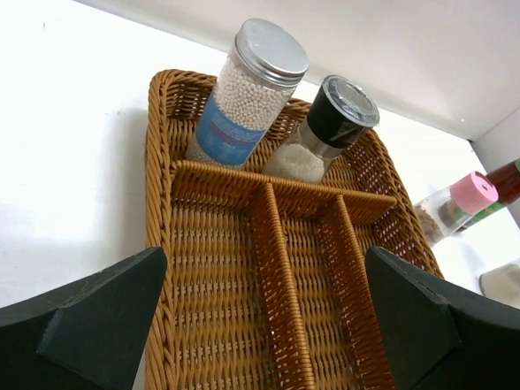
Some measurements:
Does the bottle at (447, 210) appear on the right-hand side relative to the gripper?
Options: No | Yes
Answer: Yes
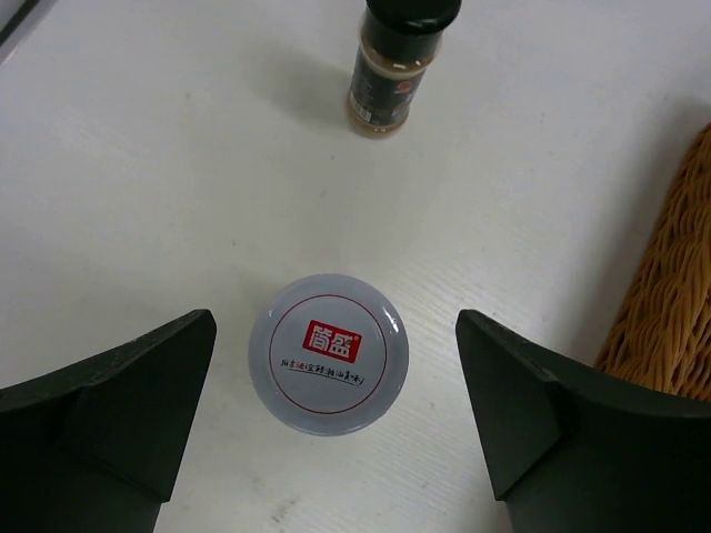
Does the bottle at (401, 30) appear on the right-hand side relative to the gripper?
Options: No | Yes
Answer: Yes
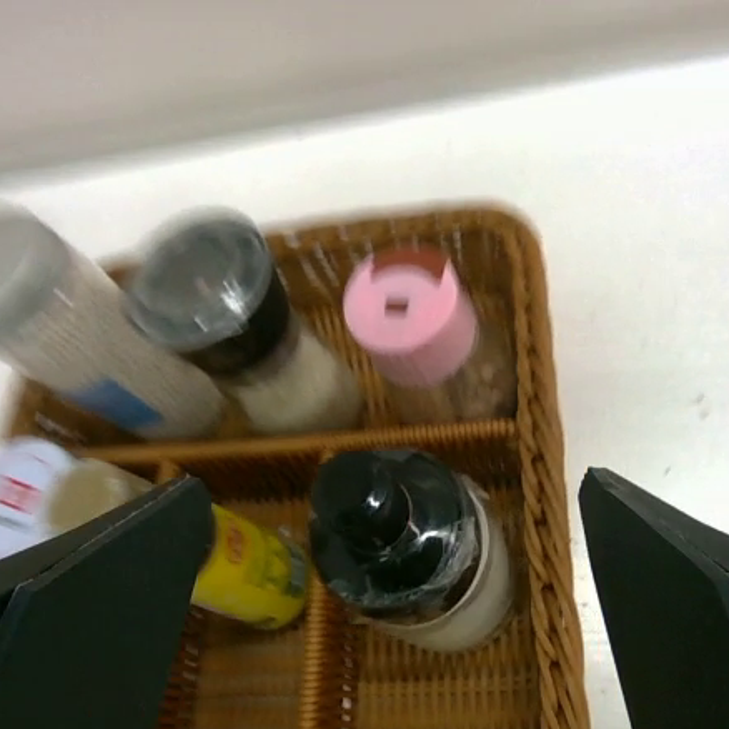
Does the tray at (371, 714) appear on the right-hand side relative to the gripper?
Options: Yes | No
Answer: No
